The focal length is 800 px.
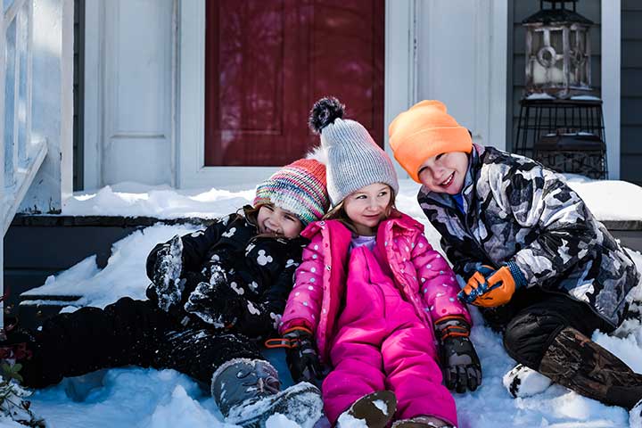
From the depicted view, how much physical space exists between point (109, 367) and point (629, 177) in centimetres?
407

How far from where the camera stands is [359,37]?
5348mm

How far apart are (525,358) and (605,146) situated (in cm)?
314

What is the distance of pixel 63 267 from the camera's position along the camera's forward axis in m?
3.47

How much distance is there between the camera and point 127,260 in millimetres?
3273

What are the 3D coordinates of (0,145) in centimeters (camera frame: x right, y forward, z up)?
(-105, 262, 22)

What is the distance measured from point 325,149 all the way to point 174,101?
8.18 feet

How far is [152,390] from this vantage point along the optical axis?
2477 millimetres

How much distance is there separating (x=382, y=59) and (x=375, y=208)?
2.72 metres

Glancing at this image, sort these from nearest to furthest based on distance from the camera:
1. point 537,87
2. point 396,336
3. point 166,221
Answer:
point 396,336, point 166,221, point 537,87

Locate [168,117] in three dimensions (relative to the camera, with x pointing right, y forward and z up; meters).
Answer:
(-1.00, 5.28, 0.64)

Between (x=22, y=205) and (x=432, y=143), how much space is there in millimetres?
1951

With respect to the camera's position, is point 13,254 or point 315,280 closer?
point 315,280

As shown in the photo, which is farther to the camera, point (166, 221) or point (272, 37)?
point (272, 37)

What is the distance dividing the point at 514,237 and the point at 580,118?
9.49ft

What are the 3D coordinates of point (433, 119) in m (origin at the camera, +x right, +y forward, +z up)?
(0.39, 2.77, 0.33)

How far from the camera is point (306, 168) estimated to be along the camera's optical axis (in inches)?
120

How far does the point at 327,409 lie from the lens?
219 cm

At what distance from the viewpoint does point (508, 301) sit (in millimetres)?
2596

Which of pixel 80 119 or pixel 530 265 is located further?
pixel 80 119

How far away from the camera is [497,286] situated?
247 cm

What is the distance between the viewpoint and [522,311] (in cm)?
250

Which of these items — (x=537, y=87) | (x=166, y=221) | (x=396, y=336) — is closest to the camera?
(x=396, y=336)
